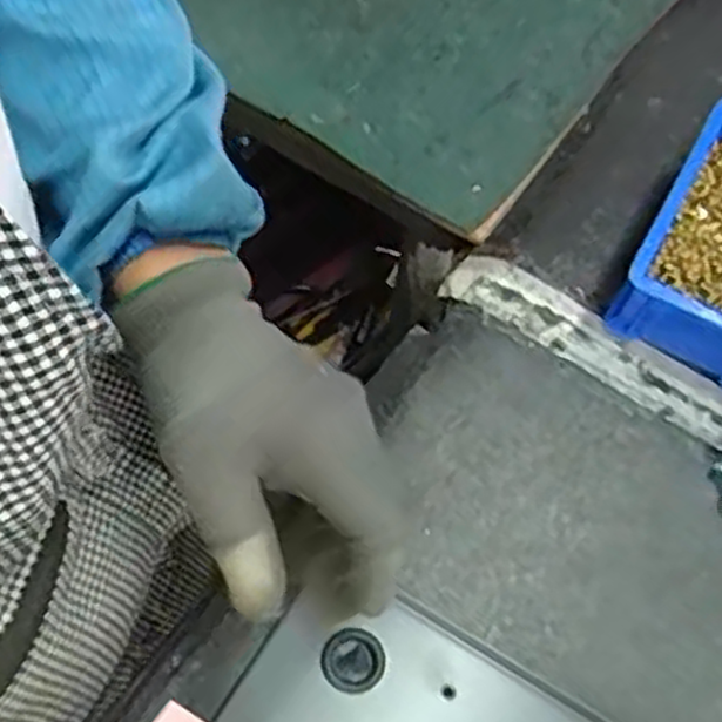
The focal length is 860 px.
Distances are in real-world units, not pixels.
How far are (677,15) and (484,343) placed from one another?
0.291 meters

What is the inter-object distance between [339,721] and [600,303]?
0.908ft

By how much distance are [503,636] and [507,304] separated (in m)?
0.188

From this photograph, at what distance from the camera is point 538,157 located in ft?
1.826

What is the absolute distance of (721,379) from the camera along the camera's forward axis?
491 millimetres

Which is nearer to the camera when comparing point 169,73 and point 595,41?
point 169,73

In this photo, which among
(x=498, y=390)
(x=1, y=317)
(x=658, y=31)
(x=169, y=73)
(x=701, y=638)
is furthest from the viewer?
(x=658, y=31)

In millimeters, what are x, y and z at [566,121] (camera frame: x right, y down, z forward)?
(129, -150, 573)

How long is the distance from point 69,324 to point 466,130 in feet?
1.363

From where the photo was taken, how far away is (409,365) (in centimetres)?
48.7

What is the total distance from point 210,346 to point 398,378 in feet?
0.569

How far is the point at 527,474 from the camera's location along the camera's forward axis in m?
0.463

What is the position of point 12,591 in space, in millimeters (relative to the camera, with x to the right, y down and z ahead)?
(-124, 81, 292)

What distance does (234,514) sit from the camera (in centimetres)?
31.9

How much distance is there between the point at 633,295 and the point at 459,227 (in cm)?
11.1

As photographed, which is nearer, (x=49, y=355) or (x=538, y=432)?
(x=49, y=355)

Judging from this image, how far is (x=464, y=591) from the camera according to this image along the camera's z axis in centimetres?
43.1

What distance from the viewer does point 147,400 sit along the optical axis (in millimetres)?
326

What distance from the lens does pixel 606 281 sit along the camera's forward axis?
1.702ft

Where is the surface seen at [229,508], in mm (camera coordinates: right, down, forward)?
(-50, 56, 320)

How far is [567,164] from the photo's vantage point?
558 millimetres

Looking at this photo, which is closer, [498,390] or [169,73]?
[169,73]

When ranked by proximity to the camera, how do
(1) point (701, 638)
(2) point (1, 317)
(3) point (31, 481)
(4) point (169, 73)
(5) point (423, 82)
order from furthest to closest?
1. (5) point (423, 82)
2. (1) point (701, 638)
3. (4) point (169, 73)
4. (3) point (31, 481)
5. (2) point (1, 317)
